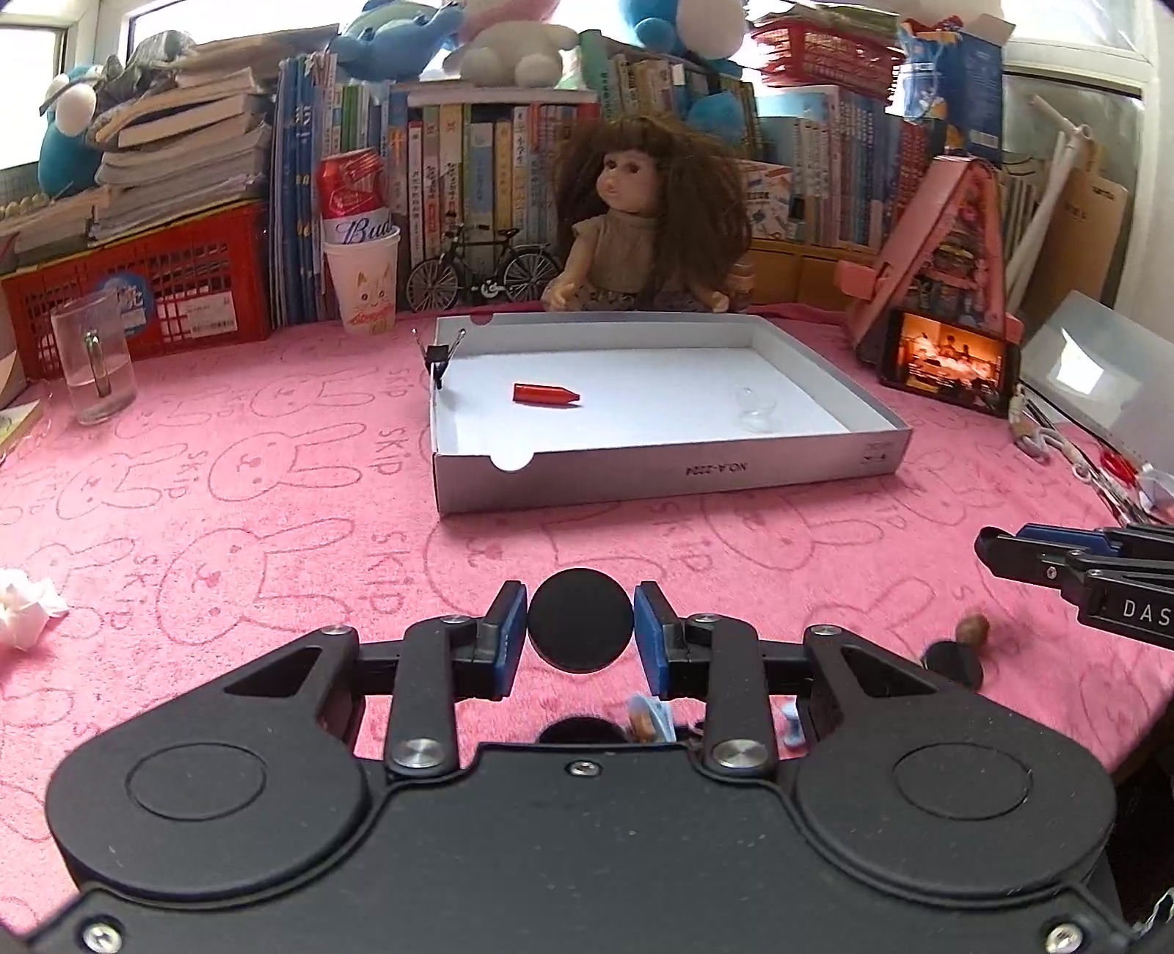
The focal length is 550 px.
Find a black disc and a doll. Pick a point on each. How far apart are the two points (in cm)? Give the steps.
Black disc: at (580, 614), depth ≈ 15.7 cm
Doll: at (650, 200), depth ≈ 47.8 cm
Difference in the image plane ≈ 30.1 cm
Depth difference = 47.8 - 15.7 = 32.1 cm
Distance = √(difference in the image plane² + depth difference²) = √(30.1² + 32.1²) = 44.0 cm
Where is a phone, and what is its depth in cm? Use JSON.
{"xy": [935, 359], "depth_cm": 45.9}
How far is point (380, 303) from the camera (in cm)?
49.8
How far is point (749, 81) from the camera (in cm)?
56.4
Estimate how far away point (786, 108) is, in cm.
60.6
